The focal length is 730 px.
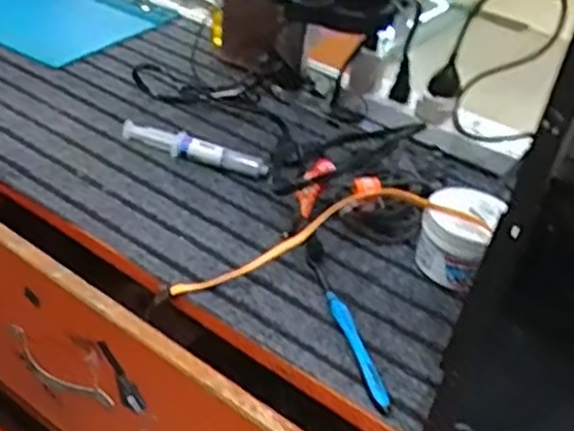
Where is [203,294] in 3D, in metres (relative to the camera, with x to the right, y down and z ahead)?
(-0.069, 0.065, 0.594)

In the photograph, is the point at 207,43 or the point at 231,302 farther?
the point at 207,43

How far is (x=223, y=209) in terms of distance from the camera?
69.6 centimetres

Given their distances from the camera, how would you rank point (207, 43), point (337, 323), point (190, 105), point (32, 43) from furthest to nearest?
point (32, 43) → point (207, 43) → point (190, 105) → point (337, 323)

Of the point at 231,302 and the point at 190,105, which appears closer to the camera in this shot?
the point at 231,302

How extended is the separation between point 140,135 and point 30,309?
14.28 inches

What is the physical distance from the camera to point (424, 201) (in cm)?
65.8

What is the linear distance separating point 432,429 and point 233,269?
0.22 meters

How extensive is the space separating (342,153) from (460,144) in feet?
0.46

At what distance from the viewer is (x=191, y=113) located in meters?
0.88

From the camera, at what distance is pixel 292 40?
0.93m

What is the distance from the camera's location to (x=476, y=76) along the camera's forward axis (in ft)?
2.79

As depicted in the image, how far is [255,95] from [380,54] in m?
0.15

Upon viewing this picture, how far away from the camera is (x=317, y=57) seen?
3.092ft

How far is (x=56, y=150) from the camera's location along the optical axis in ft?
2.50

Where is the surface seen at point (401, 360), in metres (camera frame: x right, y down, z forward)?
(0.088, 0.113, 0.572)

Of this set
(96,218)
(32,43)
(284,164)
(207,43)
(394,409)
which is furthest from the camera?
(32,43)

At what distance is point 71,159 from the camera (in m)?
0.76

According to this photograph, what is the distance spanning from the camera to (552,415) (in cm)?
54.4

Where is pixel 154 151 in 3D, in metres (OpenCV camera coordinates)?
(-0.140, -0.068, 0.761)

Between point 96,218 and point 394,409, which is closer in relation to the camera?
point 394,409

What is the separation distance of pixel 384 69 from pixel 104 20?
1.735 ft

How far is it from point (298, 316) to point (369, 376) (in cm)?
8.5
